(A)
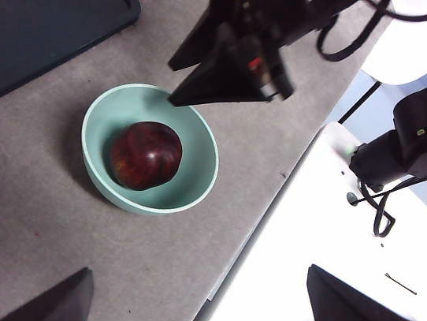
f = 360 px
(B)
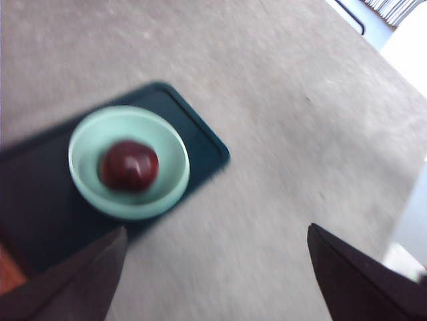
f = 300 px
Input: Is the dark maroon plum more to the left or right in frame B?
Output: left
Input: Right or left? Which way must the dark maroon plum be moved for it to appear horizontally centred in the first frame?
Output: right
